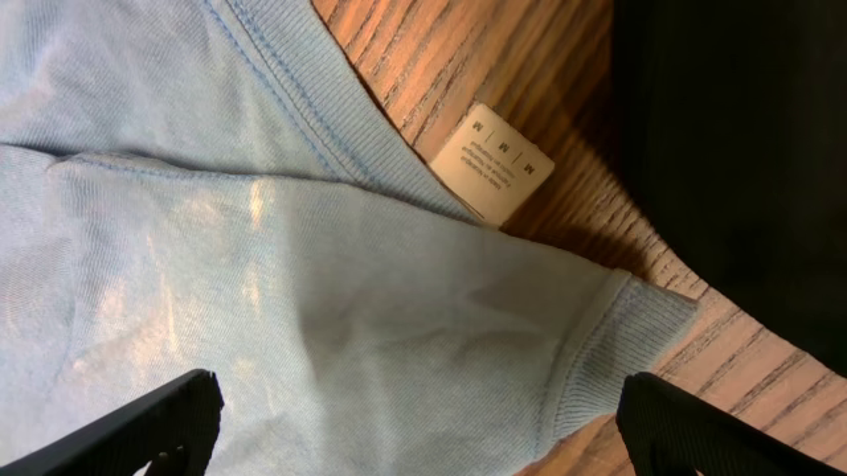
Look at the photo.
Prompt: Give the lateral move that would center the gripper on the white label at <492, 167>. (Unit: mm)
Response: 19 mm to the right

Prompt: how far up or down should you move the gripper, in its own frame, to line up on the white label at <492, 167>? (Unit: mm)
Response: 40 mm up

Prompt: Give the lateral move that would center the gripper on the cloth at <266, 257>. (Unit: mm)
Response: 47 mm to the left

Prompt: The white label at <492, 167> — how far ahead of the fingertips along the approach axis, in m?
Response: 0.040 m

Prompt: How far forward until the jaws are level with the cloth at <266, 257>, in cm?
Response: 4.6 cm

